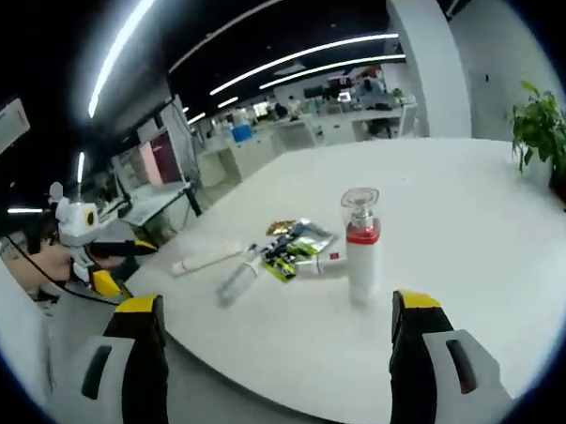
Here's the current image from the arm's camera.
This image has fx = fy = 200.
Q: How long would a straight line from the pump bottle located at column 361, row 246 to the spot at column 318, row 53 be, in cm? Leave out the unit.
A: 530.0
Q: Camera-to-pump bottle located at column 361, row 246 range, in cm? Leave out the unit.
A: 20.0
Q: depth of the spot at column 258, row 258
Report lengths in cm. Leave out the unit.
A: 38.7
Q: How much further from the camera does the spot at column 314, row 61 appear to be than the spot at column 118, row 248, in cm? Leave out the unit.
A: 359.1
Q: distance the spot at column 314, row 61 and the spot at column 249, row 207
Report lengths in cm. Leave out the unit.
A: 498.2
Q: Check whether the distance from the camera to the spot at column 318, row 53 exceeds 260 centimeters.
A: Yes
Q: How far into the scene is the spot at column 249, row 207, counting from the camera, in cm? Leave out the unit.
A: 67.8
